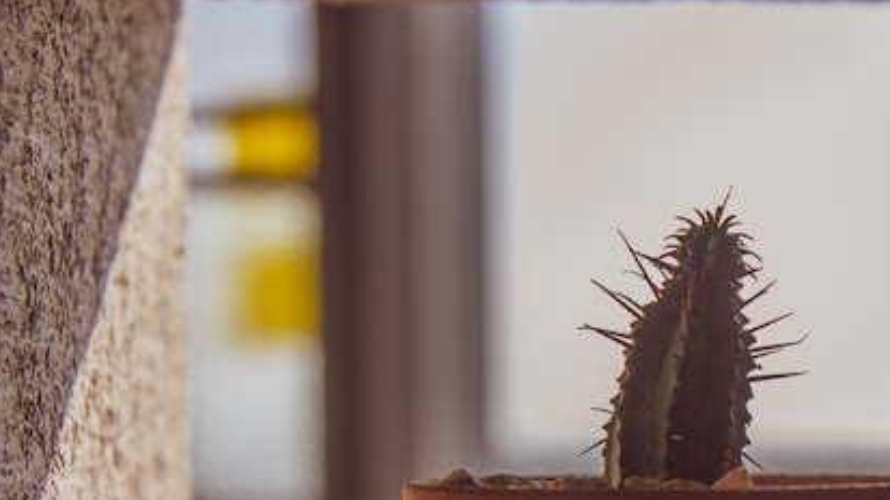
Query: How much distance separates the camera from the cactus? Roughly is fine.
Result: 34cm.
